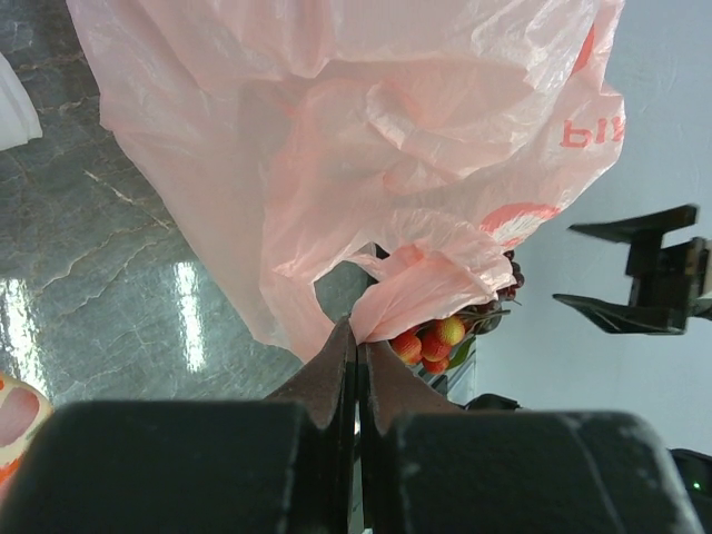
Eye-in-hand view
Question: depth of point (431, 364) relative to point (288, 502), how much more
Use millimeters.
Answer: My estimate is 538 mm.

Question: Does the camera see point (132, 514) at a greater distance than point (108, 190)? True or false?
Answer: False.

Question: camera to point (550, 300) distance pls
Use millimeters.
Answer: Approximately 896 mm.

Question: Distance of point (345, 353) from the lens? Use millimeters.
Answer: It's 108 mm away.

Question: Depth estimate for point (68, 23), please. Use millimeters.
Answer: I'd estimate 233 mm.

Question: What's the as-the-crow-flies distance from point (550, 300) to point (345, 353)? Use millimeters.
Answer: I'd say 881 mm.

